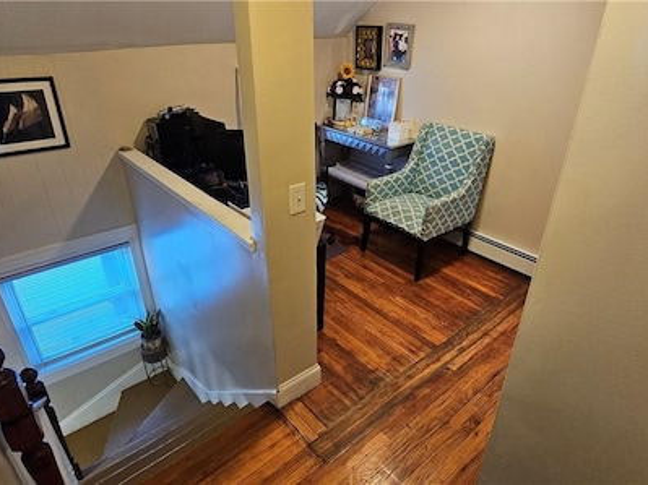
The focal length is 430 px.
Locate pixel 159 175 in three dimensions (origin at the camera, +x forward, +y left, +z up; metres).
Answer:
(2.59, 0.98, 0.40)

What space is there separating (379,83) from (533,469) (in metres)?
3.29

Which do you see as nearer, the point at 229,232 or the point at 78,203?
the point at 229,232

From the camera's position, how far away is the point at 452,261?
3.33m

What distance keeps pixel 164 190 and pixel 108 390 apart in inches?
83.7

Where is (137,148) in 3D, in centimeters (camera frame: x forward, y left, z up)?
(322, 139, 70)

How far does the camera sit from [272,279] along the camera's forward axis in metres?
1.79

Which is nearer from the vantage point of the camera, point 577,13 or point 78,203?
point 577,13

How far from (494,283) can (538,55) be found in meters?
1.50

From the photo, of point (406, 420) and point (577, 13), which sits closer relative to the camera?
point (406, 420)

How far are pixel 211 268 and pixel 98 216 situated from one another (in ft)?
4.77

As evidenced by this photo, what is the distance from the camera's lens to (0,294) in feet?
9.76

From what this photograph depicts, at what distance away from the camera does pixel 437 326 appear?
2.66 metres

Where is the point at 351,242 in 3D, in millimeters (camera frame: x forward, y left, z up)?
(3647, -233, 0)

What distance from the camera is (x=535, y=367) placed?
3.10 ft

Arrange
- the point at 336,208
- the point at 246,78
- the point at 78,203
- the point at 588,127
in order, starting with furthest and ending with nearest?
the point at 336,208
the point at 78,203
the point at 246,78
the point at 588,127

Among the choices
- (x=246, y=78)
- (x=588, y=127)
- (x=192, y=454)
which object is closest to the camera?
(x=588, y=127)

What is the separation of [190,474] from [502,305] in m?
2.08

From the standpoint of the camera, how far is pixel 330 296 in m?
2.97

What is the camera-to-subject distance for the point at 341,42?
12.9 ft

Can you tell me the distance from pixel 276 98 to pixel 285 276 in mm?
724

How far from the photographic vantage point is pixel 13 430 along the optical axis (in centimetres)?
126

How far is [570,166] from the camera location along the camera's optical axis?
0.73 m
